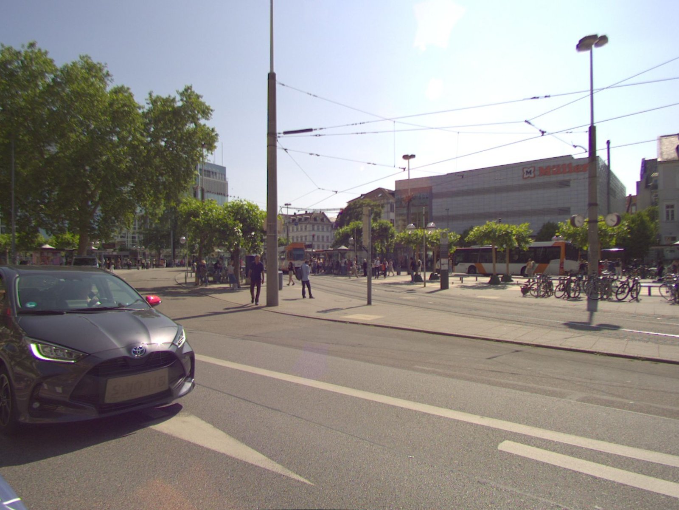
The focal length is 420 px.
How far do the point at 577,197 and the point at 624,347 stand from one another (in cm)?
5842

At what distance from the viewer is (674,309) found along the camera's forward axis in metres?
16.4

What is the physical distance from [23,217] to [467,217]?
57673 mm

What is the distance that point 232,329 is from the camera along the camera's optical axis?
1109 cm

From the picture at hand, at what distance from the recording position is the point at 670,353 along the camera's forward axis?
27.9 ft

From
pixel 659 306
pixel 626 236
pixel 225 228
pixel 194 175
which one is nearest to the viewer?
pixel 659 306

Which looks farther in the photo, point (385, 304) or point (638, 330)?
point (385, 304)

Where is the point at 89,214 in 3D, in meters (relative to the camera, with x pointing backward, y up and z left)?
(-33.06, 3.18, 20.24)

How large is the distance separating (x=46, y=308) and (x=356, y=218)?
7280 cm

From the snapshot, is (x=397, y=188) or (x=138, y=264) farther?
(x=397, y=188)

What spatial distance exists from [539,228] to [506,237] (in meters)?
39.6

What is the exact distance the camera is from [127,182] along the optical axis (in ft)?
109

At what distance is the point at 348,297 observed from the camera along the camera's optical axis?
23283 mm

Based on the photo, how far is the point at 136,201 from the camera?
42.1 meters

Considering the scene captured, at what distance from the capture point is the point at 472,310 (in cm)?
1655

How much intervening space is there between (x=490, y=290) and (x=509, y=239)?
338 centimetres

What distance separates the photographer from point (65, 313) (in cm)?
565

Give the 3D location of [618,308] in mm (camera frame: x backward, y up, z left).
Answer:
(-16866, -1993, -10594)

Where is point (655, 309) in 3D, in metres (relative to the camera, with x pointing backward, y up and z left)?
(-16.33, -1.95, -11.58)

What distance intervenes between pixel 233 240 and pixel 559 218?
175 feet

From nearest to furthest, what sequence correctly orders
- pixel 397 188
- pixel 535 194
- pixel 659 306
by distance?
1. pixel 659 306
2. pixel 535 194
3. pixel 397 188

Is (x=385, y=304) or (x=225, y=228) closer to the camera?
(x=385, y=304)

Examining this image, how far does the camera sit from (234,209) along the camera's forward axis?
23403 millimetres
